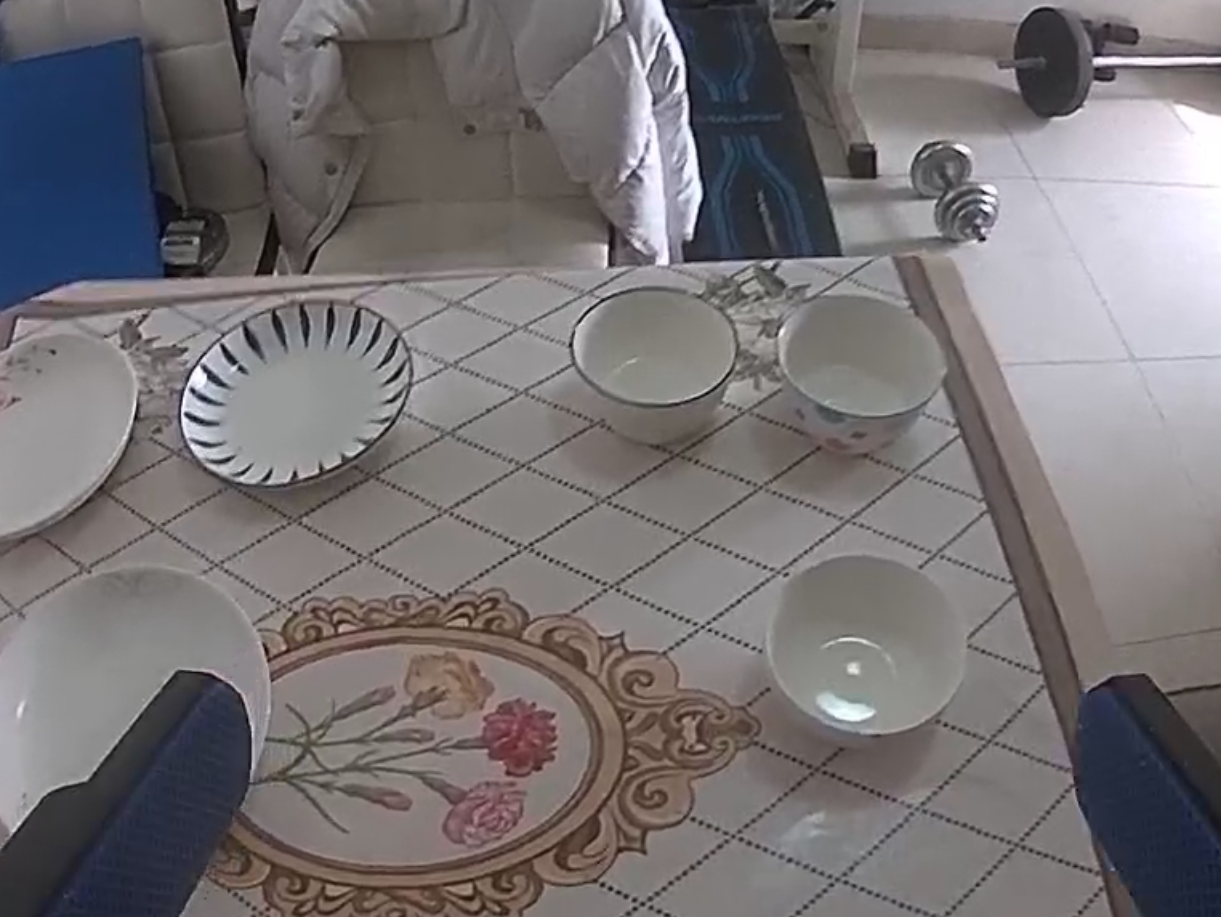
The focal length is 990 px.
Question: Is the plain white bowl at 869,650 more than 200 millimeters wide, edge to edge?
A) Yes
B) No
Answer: B

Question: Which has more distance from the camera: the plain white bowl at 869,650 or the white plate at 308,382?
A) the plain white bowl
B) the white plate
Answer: B

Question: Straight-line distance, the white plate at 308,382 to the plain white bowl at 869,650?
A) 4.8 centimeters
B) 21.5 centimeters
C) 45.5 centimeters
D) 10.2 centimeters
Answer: C

